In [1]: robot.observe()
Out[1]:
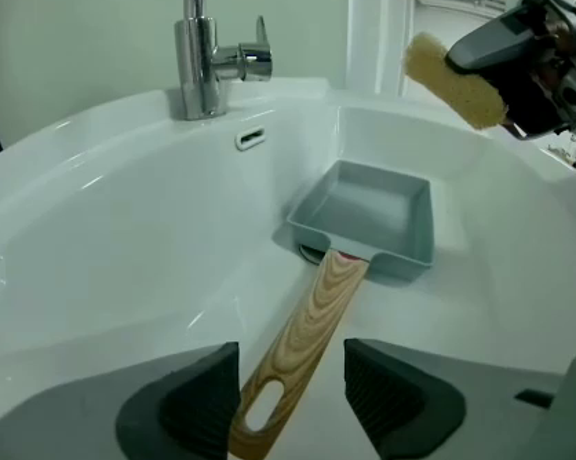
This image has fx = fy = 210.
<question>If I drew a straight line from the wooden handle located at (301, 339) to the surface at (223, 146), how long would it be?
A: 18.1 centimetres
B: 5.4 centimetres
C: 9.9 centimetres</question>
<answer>A</answer>
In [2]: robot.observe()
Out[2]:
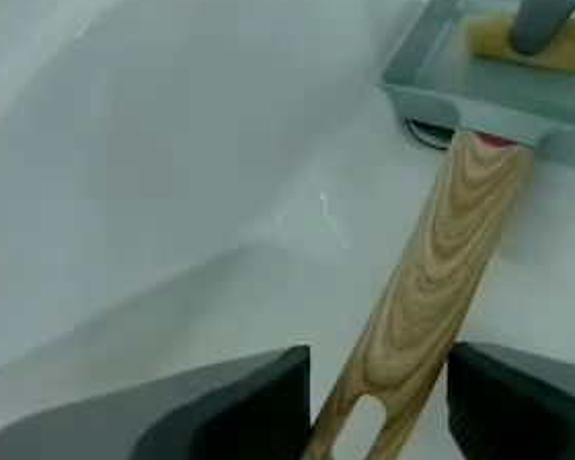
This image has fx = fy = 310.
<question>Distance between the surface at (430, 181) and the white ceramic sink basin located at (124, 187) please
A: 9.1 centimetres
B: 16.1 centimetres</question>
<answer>B</answer>
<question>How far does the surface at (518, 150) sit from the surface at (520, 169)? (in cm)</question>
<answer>1.0 centimetres.</answer>
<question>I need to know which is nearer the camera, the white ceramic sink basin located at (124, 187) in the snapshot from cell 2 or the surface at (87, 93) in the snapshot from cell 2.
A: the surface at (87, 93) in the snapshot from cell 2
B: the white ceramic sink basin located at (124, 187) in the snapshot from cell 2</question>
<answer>A</answer>
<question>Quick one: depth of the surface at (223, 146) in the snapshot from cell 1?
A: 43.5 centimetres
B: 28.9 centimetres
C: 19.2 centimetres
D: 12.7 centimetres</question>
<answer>C</answer>
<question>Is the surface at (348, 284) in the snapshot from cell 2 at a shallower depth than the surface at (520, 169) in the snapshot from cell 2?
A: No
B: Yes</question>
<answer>A</answer>
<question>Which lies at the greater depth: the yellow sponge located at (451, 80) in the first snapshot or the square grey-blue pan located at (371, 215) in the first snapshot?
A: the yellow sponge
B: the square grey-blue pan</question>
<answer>B</answer>
